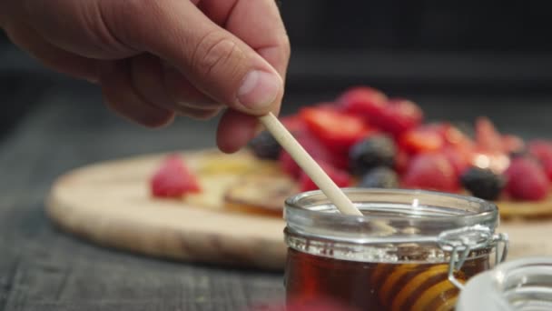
distance between the wooden honey dipper at [315, 171] and the metal clasp on jar at [469, 245]: 0.058 metres
viewer distance to the blackberry at [372, 154]: 0.703 metres
camera range to the wooden honey dipper at [315, 171]: 0.431 metres
the metal clasp on jar at [469, 245] observed depth: 0.405 metres
the spot at [256, 64] observed depth: 0.457 metres
distance from the blackberry at [372, 154] to the glass jar rim at [391, 225]: 0.300 metres
estimated depth of the glass jar rim at [391, 225]: 0.404 metres
the spot at [78, 222] camera depth: 0.637 metres
